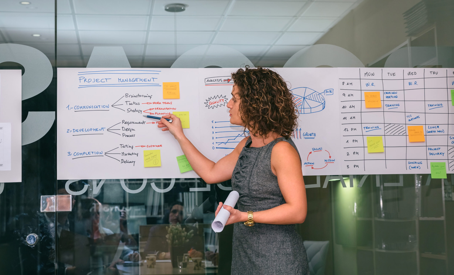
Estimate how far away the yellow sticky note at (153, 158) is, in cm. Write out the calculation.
Opposite edges: (143, 158), (160, 158)
Real size ≈ 9.6 cm
Apparent size = 160 - 143 = 17 px
Focal length ≈ 360 px
Distance = focal length × real size / apparent size = 360 × 9.6 / 17 = 203.3 cm
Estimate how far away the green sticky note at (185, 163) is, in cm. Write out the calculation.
Opposite edges: (182, 155), (186, 171)
Real size ≈ 9.8 cm
Apparent size = √((186 - 182)² + (171 - 155)²) = 16 px
Distance = focal length × real size / apparent size = 360 × 9.8 / 16 = 220.5 cm
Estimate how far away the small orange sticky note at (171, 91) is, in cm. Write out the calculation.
Opposite edges: (162, 90), (179, 90)
Real size ≈ 9.5 cm
Apparent size = 179 - 162 = 17 px
Distance = focal length × real size / apparent size = 360 × 9.5 / 17 = 201.2 cm
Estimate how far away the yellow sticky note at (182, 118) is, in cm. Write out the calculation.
Opposite edges: (172, 113), (189, 113)
Real size ≈ 9.6 cm
Apparent size = 189 - 172 = 17 px
Distance = focal length × real size / apparent size = 360 × 9.6 / 17 = 203.3 cm
